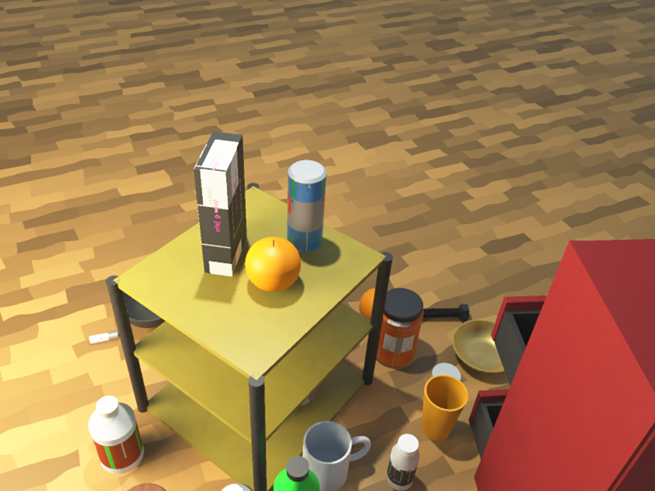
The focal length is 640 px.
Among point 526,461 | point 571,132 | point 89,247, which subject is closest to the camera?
point 526,461

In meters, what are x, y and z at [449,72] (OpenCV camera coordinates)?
(0.395, -0.559, 2.082)

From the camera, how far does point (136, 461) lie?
3.311ft

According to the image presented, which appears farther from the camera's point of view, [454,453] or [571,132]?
[571,132]

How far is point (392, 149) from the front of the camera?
1.729 meters

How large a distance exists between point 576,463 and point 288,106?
1390mm

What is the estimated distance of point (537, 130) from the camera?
1840 mm

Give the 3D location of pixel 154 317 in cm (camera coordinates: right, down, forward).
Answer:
(-33.4, 13.8, 124.2)

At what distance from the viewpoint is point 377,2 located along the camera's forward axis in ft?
8.159

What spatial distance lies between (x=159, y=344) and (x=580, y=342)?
619mm

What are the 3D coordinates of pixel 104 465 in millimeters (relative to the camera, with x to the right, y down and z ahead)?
(-345, 340, 997)

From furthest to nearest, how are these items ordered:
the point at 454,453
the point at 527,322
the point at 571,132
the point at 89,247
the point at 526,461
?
the point at 571,132 > the point at 89,247 > the point at 454,453 > the point at 527,322 > the point at 526,461

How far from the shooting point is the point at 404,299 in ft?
3.704

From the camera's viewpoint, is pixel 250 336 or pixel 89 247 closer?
pixel 250 336

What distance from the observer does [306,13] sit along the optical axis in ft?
7.793

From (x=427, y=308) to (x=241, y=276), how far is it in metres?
0.490

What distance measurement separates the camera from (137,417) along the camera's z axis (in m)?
1.081

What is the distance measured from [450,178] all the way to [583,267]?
3.266 feet

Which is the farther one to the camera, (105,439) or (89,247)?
(89,247)

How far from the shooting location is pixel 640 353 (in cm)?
58.1

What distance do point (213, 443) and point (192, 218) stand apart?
0.586 m

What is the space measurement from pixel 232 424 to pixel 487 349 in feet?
1.787

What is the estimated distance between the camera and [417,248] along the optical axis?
1.436m
